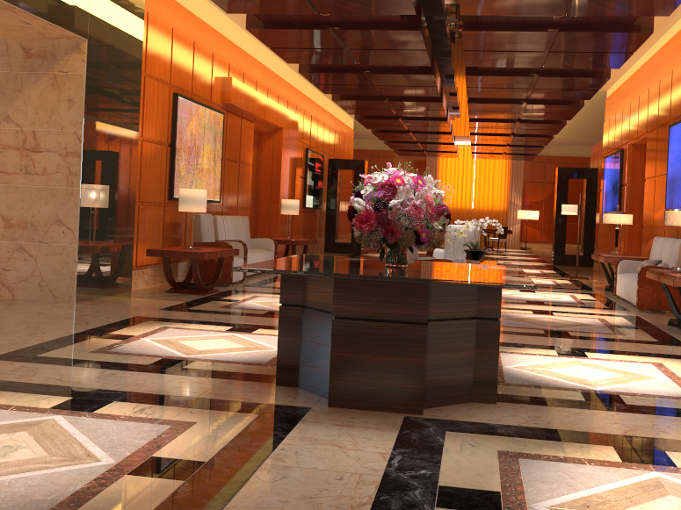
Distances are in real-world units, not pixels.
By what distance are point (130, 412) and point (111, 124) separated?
211 inches

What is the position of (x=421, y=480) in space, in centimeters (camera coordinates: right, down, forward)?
(33, 91, 318)

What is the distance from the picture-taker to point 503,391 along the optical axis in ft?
16.0

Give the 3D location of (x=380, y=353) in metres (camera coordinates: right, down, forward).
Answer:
(0.22, 0.53, 4.24)

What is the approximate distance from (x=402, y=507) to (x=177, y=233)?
8.50 meters

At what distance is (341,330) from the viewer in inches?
168

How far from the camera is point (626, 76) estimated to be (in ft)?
50.4

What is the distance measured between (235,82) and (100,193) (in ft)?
15.3

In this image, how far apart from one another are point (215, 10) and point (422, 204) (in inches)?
333

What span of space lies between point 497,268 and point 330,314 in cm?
135

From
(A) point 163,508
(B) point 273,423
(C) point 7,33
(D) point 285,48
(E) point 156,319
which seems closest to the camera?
(A) point 163,508

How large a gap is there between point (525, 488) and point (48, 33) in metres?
6.74

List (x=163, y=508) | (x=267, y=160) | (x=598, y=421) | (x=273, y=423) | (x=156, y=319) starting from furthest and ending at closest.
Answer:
(x=267, y=160)
(x=156, y=319)
(x=598, y=421)
(x=273, y=423)
(x=163, y=508)

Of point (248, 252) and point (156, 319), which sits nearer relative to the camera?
point (156, 319)

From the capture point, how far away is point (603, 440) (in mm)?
3886

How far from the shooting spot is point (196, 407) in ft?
13.7

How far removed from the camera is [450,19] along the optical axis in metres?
12.0

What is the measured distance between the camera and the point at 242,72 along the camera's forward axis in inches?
527

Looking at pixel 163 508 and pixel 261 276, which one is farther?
pixel 261 276

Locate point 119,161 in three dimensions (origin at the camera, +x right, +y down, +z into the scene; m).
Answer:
(-2.53, -1.08, 8.90)

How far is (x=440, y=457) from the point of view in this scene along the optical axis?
3.49m

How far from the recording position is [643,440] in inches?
154

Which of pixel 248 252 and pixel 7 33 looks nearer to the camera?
pixel 7 33
